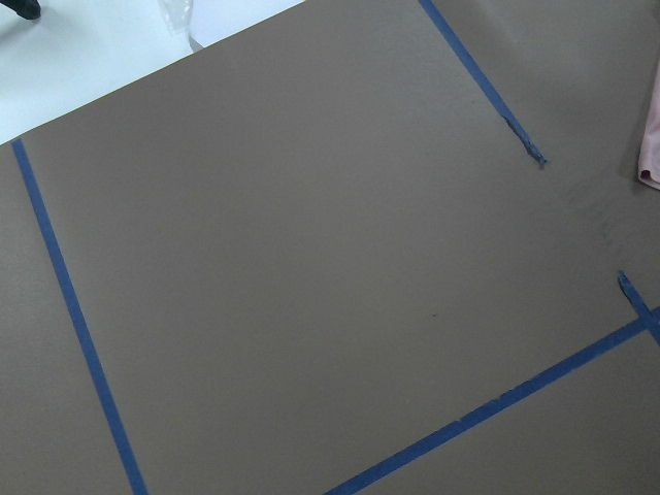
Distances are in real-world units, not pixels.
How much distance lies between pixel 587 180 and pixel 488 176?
0.268 ft

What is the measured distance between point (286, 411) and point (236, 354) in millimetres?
59

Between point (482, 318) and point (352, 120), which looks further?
point (352, 120)

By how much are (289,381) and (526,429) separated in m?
0.181

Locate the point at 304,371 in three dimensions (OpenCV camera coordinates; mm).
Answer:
(-20, 95, 375)

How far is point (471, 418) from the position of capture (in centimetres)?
36.0

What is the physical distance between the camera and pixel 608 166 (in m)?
0.405

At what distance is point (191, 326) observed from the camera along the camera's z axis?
38.9 cm

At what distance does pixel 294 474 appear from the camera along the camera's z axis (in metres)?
0.356

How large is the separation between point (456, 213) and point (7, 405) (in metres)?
0.394

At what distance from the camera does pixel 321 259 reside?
39.8cm

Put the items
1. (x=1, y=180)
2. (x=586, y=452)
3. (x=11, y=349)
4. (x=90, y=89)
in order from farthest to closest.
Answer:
(x=90, y=89)
(x=1, y=180)
(x=11, y=349)
(x=586, y=452)

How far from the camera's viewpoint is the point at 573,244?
389 millimetres

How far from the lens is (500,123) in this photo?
16.56 inches

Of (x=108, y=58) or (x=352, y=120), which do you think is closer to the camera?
(x=352, y=120)

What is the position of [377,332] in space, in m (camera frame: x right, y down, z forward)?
(0.038, 0.065, 0.380)

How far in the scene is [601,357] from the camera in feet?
1.199

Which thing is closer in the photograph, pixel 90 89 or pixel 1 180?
pixel 1 180

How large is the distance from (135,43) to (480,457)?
1.938 feet

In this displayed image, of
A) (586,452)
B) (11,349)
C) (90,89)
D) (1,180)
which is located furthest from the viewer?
(90,89)

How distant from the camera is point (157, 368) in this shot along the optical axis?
0.381 metres

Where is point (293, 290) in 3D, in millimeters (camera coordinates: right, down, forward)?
(-30, 33, 392)
